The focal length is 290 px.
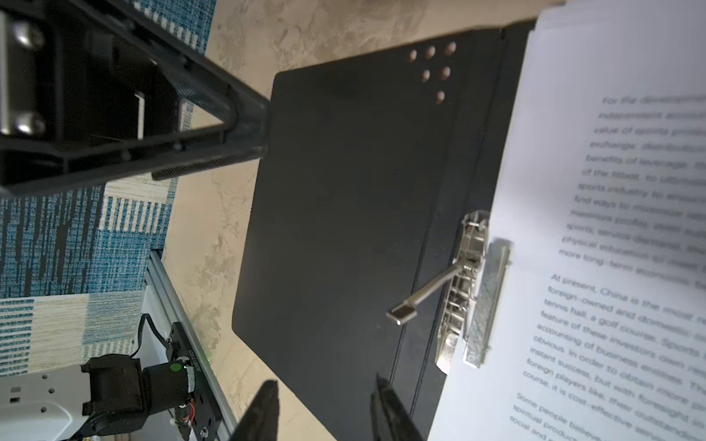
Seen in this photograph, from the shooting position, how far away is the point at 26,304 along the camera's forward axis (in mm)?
506

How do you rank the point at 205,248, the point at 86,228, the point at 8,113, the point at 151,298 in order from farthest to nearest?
the point at 151,298, the point at 86,228, the point at 205,248, the point at 8,113

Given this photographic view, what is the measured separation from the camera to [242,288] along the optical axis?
36.7 cm

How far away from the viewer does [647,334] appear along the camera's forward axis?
146mm

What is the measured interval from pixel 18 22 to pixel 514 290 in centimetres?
22.6

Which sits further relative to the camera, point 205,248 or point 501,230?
point 205,248

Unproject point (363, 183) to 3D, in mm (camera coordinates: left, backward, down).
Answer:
(-7, -257, -28)

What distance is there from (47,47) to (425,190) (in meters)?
0.199

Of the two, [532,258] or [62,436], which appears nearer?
[532,258]

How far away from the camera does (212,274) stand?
42.8 cm

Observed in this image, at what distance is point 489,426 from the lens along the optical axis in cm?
18.2

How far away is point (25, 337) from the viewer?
0.522 meters

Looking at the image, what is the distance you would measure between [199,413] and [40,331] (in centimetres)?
43.9

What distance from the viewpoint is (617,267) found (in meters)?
0.154

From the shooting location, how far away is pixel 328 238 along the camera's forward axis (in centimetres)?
27.8

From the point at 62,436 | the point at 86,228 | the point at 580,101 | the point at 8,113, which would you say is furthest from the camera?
the point at 86,228

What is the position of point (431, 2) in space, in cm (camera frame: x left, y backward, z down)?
(-5.6, -23.0, -14.9)

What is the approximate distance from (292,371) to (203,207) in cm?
29.9

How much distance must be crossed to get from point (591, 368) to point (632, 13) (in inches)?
6.38

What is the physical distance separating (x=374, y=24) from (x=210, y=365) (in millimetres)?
451

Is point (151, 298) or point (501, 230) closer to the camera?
point (501, 230)

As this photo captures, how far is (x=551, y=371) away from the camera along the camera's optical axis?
0.166m

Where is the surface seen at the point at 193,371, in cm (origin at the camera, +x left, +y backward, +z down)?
(24.6, -42.6, 21.8)
